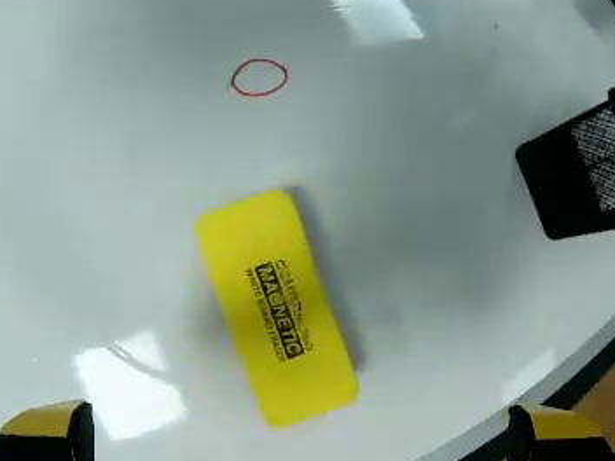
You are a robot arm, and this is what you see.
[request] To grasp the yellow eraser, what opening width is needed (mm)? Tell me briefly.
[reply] roughly 47 millimeters
